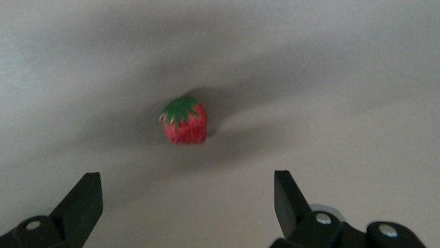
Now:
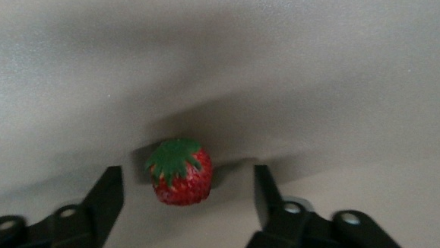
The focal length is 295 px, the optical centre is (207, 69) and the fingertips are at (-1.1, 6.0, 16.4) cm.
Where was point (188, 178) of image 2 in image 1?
[190, 125]
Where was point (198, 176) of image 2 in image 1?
[197, 122]
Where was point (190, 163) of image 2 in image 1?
[191, 115]
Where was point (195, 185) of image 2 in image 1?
[195, 128]
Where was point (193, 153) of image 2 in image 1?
[193, 106]
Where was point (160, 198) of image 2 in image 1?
[170, 137]
